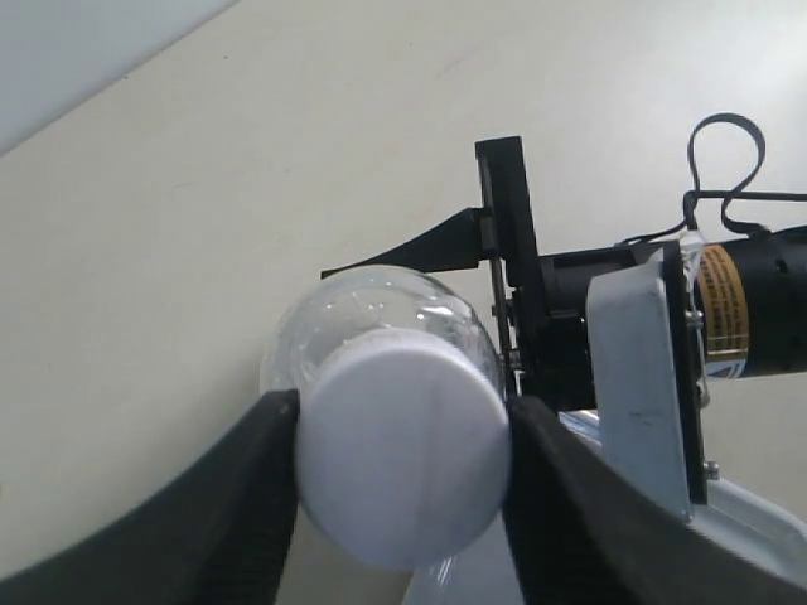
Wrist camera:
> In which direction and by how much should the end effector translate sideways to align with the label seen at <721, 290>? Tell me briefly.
Close to 11.8 cm right.
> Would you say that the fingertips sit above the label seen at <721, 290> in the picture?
No.
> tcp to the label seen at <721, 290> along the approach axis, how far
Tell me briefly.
I'd say 11.5 cm.
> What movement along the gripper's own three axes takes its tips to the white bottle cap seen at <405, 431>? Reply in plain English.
0.1 cm left, 1.2 cm up and 1.5 cm back to reach the white bottle cap seen at <405, 431>.
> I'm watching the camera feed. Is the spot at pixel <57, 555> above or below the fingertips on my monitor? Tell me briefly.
The spot at pixel <57, 555> appears below the fingertips in the frame.
